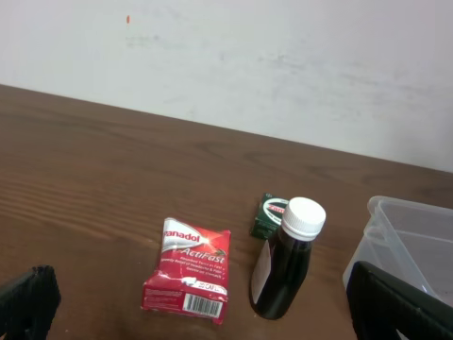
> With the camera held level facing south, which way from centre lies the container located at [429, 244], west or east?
West.
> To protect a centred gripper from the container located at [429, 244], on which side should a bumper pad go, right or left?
Right.
